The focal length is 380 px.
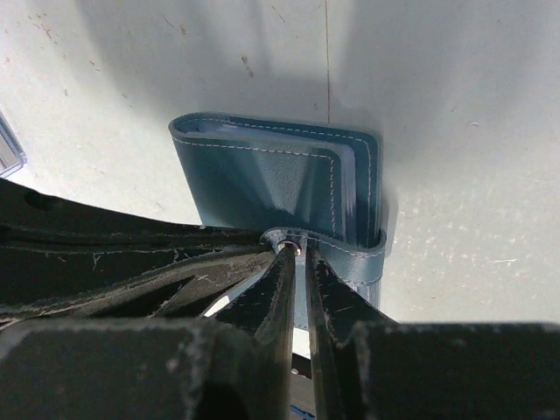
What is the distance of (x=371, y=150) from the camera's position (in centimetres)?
12.1

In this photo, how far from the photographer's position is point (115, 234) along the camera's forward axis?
0.12 meters

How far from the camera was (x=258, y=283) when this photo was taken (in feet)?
0.35

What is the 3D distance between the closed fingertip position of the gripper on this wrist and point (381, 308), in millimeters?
55

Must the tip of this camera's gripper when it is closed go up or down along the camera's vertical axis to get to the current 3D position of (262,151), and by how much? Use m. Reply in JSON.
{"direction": "up", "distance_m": 0.037}

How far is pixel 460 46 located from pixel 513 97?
0.064 feet

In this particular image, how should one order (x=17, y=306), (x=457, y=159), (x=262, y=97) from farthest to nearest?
(x=262, y=97) → (x=457, y=159) → (x=17, y=306)

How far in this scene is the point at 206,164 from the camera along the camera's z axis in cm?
14.4

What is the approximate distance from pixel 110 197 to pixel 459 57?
0.20 m

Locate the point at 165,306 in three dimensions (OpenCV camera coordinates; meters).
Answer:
(-0.039, 0.033, 0.132)

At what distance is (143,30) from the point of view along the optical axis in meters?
0.14

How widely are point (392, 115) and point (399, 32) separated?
2.4 cm

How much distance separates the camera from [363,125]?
0.12 m

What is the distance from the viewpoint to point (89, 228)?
11.4 cm

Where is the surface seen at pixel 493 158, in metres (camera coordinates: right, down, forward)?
(0.064, -0.015, 0.108)

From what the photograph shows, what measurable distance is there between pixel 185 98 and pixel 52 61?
75 mm

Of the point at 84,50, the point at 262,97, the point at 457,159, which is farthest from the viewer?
the point at 84,50

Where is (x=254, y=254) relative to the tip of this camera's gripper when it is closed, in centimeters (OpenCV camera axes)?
(-1.8, -0.1, -0.9)

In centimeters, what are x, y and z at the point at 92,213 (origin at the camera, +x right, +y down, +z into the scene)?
(-5.8, 0.1, 11.9)

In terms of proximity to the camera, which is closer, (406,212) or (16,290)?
(16,290)

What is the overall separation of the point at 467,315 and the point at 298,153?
3.93 inches

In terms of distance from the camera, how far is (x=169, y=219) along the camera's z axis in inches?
8.39

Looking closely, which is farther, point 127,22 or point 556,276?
point 127,22

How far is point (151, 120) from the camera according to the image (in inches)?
6.66

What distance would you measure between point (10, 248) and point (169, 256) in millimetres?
41

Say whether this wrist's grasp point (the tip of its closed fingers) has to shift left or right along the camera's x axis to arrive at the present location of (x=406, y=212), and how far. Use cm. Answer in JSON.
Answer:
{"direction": "right", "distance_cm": 3.8}

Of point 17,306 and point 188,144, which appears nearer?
point 17,306
